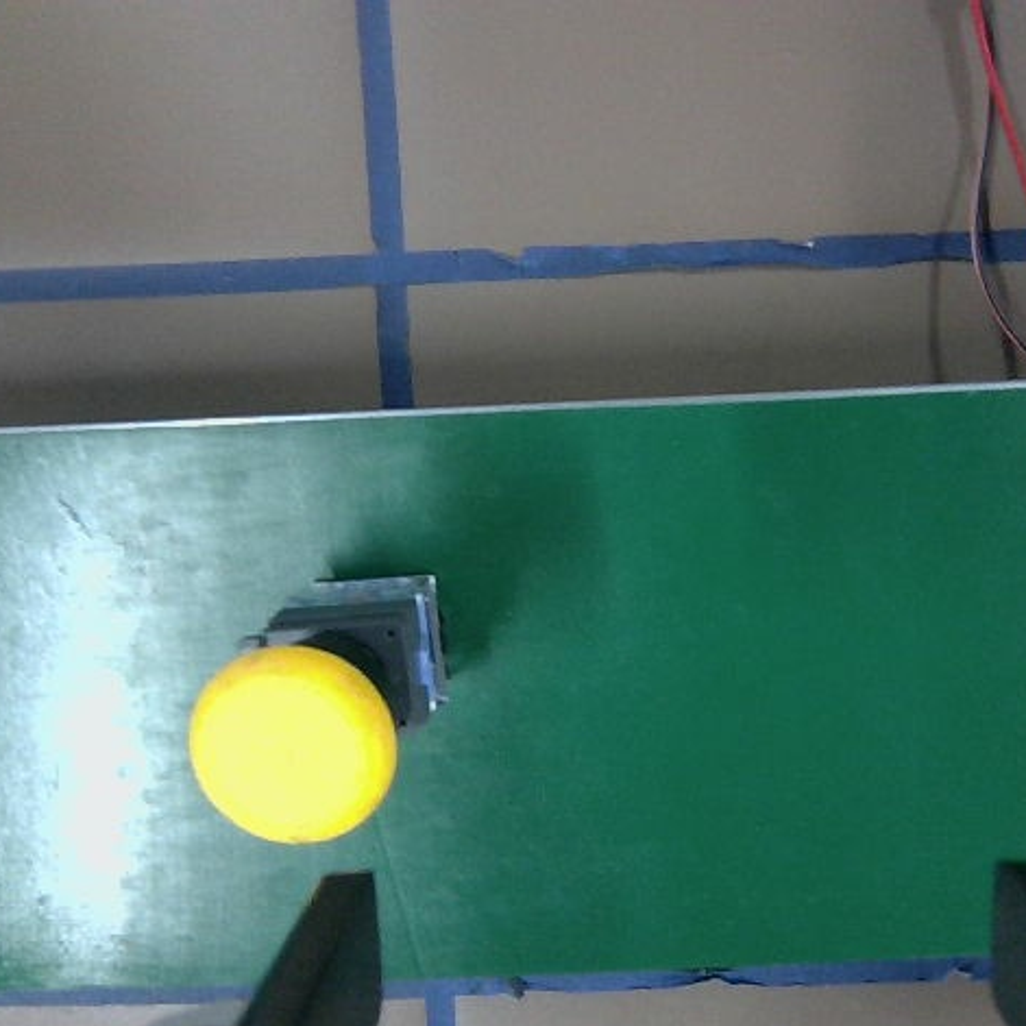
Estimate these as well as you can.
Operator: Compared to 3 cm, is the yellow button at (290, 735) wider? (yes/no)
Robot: yes
